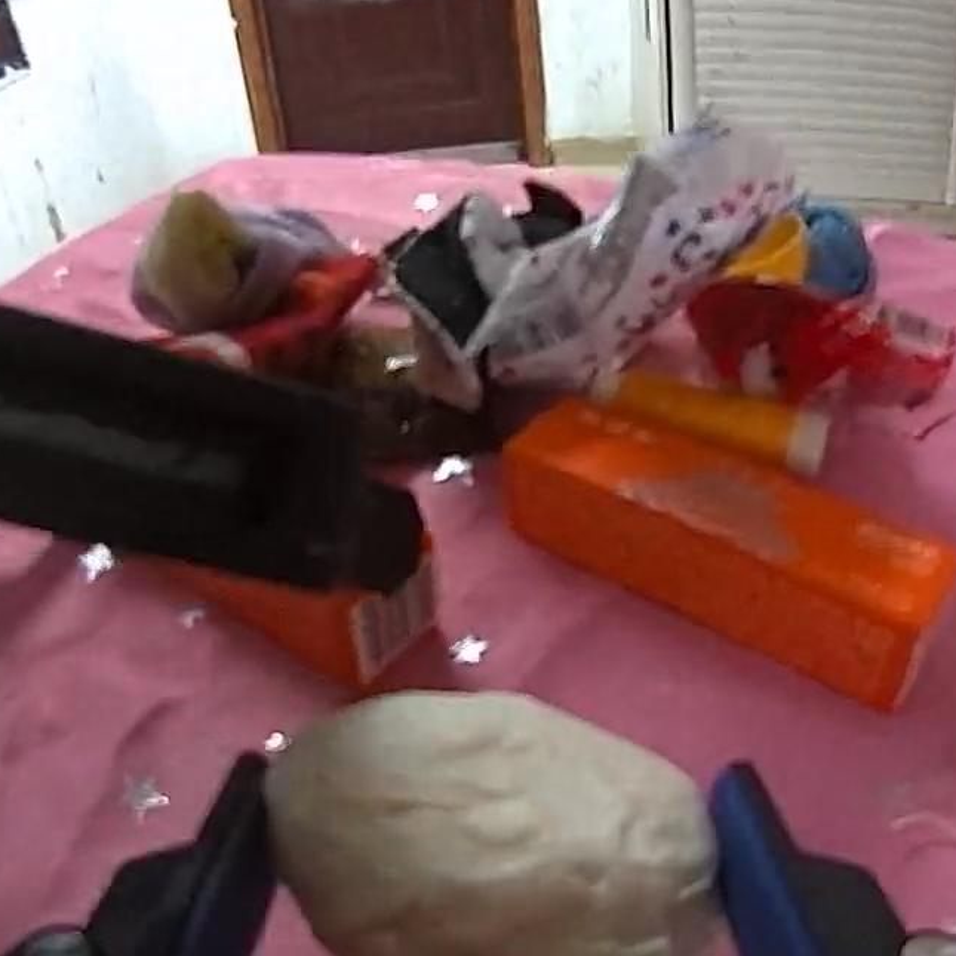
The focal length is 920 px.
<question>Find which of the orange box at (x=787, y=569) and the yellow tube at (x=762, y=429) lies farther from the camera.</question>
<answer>the yellow tube</answer>
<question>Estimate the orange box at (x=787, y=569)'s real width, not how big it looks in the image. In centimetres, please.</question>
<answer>3.3 cm</answer>
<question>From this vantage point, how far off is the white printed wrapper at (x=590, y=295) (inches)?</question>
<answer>6.9 in</answer>
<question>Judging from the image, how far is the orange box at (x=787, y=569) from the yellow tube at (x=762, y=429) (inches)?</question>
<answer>2.3 in</answer>
